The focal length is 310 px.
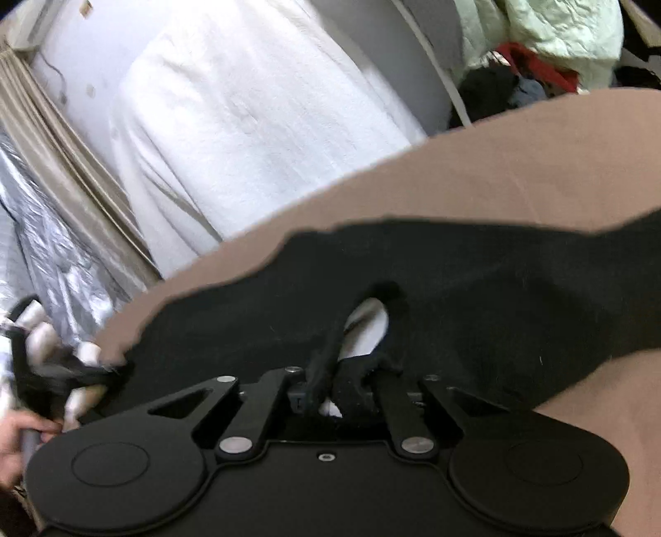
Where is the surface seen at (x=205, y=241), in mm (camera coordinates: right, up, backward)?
(-349, 130, -814)

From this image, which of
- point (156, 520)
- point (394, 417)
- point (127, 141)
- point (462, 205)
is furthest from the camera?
point (127, 141)

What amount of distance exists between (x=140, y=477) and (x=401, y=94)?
0.80 meters

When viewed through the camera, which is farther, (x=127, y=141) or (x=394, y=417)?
(x=127, y=141)

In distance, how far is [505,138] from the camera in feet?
0.82

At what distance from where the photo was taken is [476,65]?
0.53 metres

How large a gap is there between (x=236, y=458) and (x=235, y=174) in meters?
0.67

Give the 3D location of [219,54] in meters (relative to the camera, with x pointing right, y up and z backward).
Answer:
(-0.244, 0.525, -0.512)

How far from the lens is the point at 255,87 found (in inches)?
21.28

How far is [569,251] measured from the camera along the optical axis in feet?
0.40

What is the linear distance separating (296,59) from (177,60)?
32.3 centimetres

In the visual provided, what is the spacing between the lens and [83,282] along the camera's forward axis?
96.5 cm

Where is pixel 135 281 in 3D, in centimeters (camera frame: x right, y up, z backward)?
(-82.4, 2.7, -112.7)

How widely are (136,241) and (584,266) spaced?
1.42 meters

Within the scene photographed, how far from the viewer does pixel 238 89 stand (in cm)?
54.9

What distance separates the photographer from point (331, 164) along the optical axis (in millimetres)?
589

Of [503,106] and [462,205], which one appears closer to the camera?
[462,205]

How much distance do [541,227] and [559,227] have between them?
0.01 meters

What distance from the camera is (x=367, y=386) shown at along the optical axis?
0.10 meters

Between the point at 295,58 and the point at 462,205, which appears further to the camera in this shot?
the point at 295,58

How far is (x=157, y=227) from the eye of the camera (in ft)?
2.75

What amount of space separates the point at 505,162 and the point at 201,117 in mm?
645

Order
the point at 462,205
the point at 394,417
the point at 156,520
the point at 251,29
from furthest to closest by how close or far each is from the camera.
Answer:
1. the point at 251,29
2. the point at 462,205
3. the point at 394,417
4. the point at 156,520
